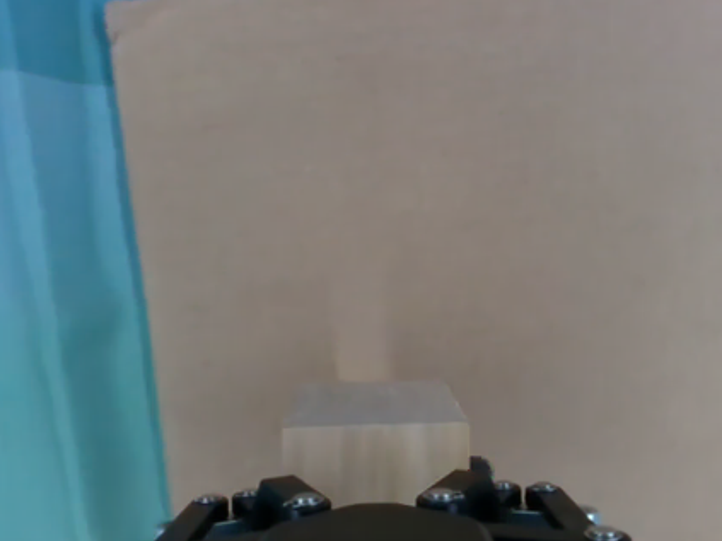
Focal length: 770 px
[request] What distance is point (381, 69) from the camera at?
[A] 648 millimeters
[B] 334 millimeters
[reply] B
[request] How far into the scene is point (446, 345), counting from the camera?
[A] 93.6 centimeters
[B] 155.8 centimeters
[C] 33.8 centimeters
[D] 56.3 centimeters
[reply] C
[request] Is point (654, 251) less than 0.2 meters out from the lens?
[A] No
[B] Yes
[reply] A
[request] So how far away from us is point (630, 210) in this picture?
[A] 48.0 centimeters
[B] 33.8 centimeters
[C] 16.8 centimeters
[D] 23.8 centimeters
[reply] B
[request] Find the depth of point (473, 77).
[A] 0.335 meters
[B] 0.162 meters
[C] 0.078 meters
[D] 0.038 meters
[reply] A
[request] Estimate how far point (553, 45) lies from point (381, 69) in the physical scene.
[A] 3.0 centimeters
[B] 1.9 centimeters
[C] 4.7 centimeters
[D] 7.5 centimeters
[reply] D
